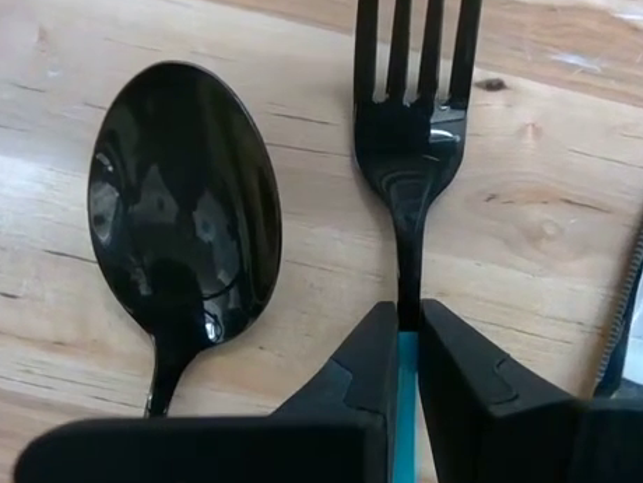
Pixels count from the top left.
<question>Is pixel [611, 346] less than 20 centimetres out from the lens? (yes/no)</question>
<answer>Yes.</answer>
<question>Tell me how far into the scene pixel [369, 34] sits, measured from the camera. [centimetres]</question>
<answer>9.8 centimetres.</answer>
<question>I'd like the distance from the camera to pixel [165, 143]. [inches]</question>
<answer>3.3 inches.</answer>
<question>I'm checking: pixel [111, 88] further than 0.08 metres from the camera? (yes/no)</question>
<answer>Yes.</answer>
